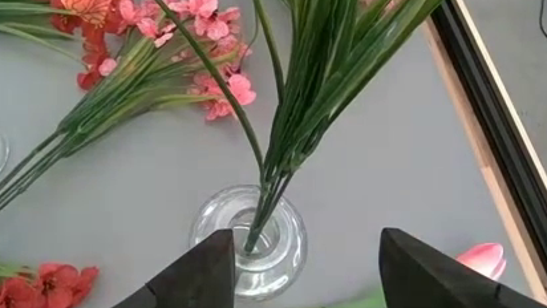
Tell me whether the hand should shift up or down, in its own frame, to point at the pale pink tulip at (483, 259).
To aim directly at the pale pink tulip at (483, 259), the end effector must shift, in its own frame, down.
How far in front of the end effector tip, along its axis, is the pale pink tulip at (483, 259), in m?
Depth-wise, along the approach, the pale pink tulip at (483, 259) lies in front of the fingers by 0.191 meters.
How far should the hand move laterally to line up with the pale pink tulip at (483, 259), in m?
The sideways correction needed to align the end effector with the pale pink tulip at (483, 259) is 0.157 meters right.
